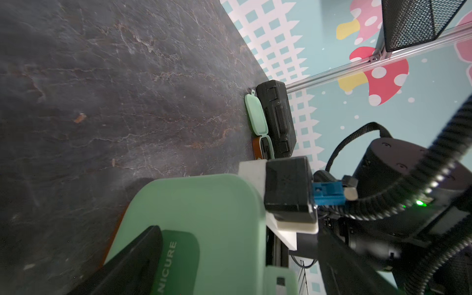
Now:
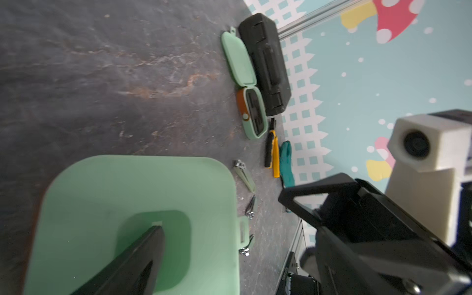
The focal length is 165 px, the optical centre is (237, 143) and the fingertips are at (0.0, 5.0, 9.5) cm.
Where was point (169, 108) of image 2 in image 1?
[210, 155]
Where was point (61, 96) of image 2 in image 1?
[160, 150]
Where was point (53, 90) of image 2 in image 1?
[157, 146]
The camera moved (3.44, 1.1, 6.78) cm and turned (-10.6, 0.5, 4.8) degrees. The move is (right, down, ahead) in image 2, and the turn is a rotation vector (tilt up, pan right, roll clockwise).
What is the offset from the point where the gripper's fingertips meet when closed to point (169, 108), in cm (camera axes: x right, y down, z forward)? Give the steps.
Same point in image 1: (210, 155)
Lens distortion: small
With the camera's turn undone = (210, 155) rotated by (10.6, -0.5, -4.8) degrees = (208, 127)
Shift in x = 208 - 169 = 39 px
Pixels from centre = 208 - 237 = -29 px
Depth = (focal length * move right - pixels from centre * move ahead) / shift = (165 * 3.44 - (-29) * 6.78) / 39 = (567.6 - (-196.62)) / 39 = 764.22 / 39 = 19.6 cm
Right of the camera ~ -8.1 cm
Down from the camera ~ -3.9 cm
From the fingertips = (right, down, depth) - fingertips = (-8.1, -3.9, 19.6) - (0.0, 5.0, 9.5) = (-8.1, -8.9, 10.1) cm
Is that point where the fingertips would close? no
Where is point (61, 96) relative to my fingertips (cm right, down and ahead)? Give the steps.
Same point in image 1: (160, 150)
Lens distortion: small
With the camera's turn undone = (160, 150) rotated by (10.6, -0.5, -4.8) degrees = (157, 126)
Shift in x = 157 - 61 = 96 px
Pixels from centre = 157 - 237 = -80 px
Depth = (focal length * move right - pixels from centre * move ahead) / shift = (165 * 3.44 - (-80) * 6.78) / 96 = (567.6 - (-542.4)) / 96 = 1110 / 96 = 11.6 cm
Right of the camera ~ -12.4 cm
Down from the camera ~ -3.1 cm
From the fingertips = (right, down, depth) - fingertips = (-12.4, -3.1, 11.6) - (0.0, 5.0, 9.5) = (-12.4, -8.1, 2.1) cm
Is that point where the fingertips would close? no
